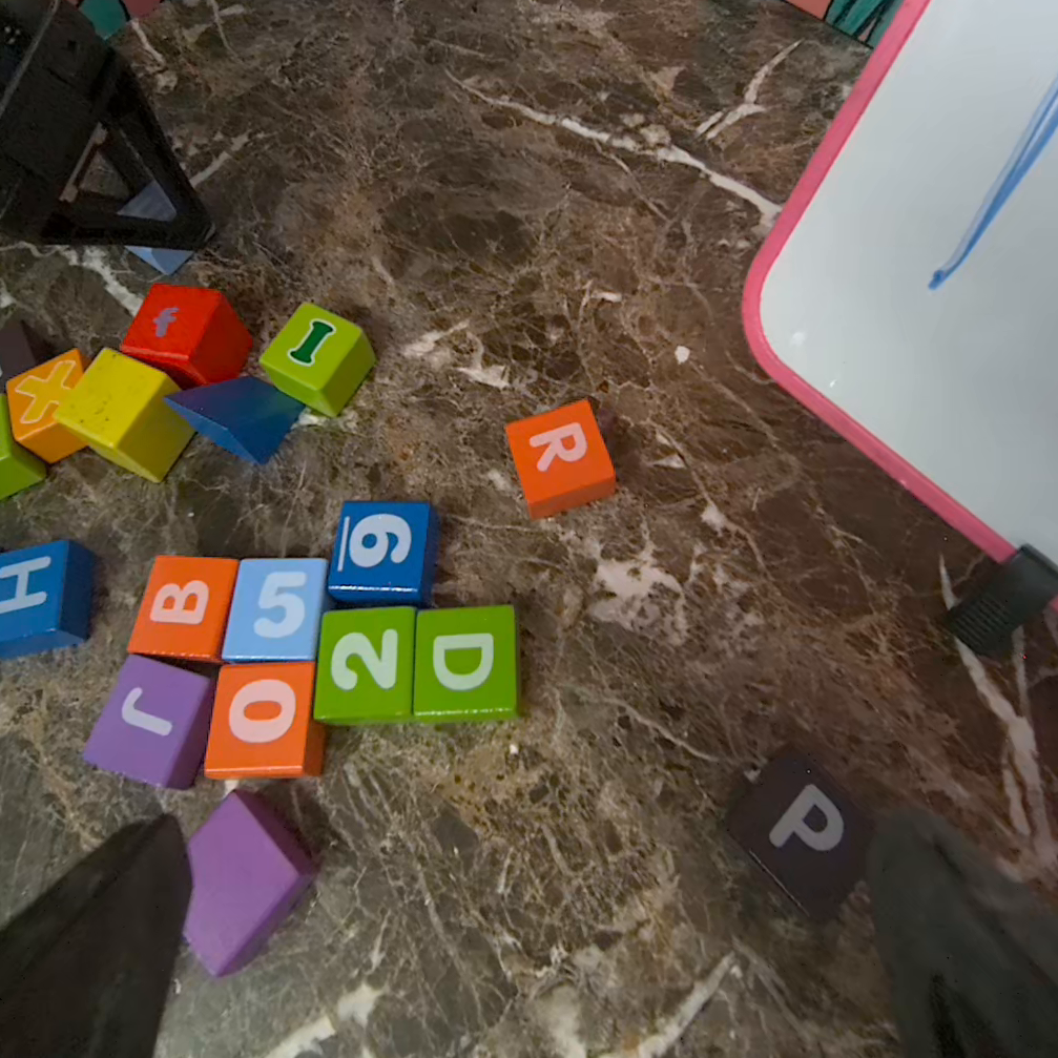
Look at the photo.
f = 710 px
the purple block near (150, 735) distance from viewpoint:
20.7 centimetres
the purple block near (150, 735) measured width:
3.2 centimetres
